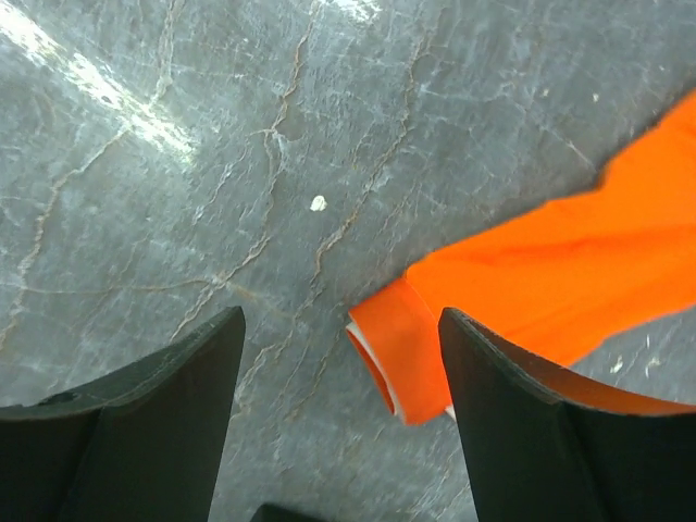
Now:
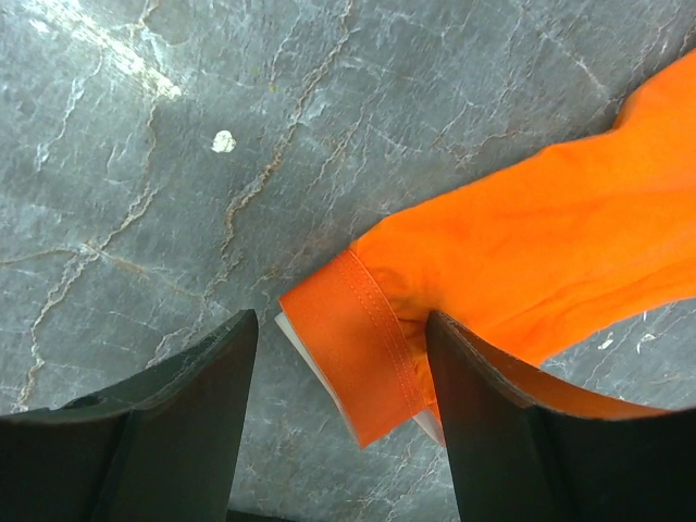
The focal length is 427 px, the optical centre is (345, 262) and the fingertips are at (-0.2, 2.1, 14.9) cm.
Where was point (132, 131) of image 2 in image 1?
[258, 197]
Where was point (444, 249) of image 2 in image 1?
[472, 275]
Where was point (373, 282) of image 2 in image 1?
[420, 298]
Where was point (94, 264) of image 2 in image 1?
[220, 291]
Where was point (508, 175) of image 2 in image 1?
[520, 222]
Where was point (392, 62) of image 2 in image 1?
[435, 148]
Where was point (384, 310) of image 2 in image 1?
[428, 319]
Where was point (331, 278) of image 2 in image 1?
[389, 296]
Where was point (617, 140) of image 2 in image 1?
[599, 197]
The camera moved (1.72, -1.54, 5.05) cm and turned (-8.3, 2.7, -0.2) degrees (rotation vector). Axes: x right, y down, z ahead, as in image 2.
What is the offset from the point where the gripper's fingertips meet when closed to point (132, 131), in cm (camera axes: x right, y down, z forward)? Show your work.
In image 1: (258, 197)
Lens distortion: small
With the camera's turn undone = (258, 197) rotated by (8.3, -2.7, 0.2) degrees = (234, 130)
Parallax in x = 234 - 132 = 102 px
Pixels from centre = 234 - 345 = -111 px
Depth = (focal length * move right - pixels from centre * move ahead) / parallax = (427 * 1.72 - (-111) * 5.05) / 102 = (734.44 - (-560.55)) / 102 = 1294.99 / 102 = 12.7 cm
Right of the camera = (x - centre x) * depth / focal length = (132 - 345) * 12.7 / 427 = -6.3 cm
Down from the camera = (y - centre y) * depth / focal length = (131 - 262) * 12.7 / 427 = -3.9 cm
Offset = (right, down, depth) - fingertips = (-6.3, -3.9, 12.7) - (-0.2, 2.1, 14.9) = (-6.1, -6.0, -2.2) cm
If I closed now, would that point be between the fingertips? no
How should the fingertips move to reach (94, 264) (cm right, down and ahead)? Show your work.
In image 1: (220, 291)
Lens distortion: small
With the camera's turn undone = (220, 291) rotated by (8.3, -2.7, 0.2) degrees = (198, 229)
Parallax in x = 198 - 94 = 104 px
Pixels from centre = 198 - 345 = -147 px
Depth = (focal length * move right - pixels from centre * move ahead) / parallax = (427 * 1.72 - (-147) * 5.05) / 104 = (734.44 - (-742.35)) / 104 = 1476.79 / 104 = 14.2 cm
Right of the camera ≈ -8.5 cm
Down from the camera ≈ 0.1 cm
Offset = (right, down, depth) - fingertips = (-8.5, 0.1, 14.2) - (-0.2, 2.1, 14.9) = (-8.3, -2.0, -0.7) cm
If I closed now, would that point be between the fingertips? no
